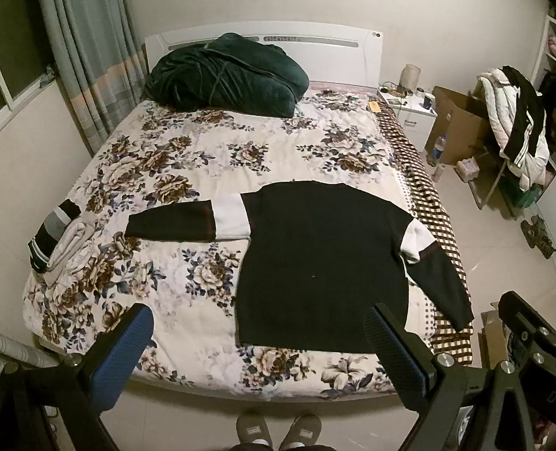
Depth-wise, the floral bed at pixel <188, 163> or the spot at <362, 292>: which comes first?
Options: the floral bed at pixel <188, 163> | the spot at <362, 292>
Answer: the spot at <362, 292>
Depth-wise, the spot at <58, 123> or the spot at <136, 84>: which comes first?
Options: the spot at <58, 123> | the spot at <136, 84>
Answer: the spot at <58, 123>
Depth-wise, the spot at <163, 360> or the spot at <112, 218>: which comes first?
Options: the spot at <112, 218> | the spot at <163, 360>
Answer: the spot at <163, 360>
